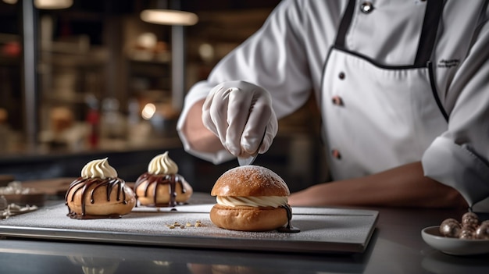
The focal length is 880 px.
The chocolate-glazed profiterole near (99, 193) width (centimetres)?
9.1 centimetres.
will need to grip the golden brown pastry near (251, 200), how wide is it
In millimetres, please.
94 millimetres.
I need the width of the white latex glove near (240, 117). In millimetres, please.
90 millimetres.
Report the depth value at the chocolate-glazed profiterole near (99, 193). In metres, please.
1.157 metres.
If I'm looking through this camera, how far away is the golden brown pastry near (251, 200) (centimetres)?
109.0 centimetres.
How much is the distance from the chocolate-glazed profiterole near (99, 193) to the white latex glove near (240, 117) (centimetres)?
21.2 centimetres.
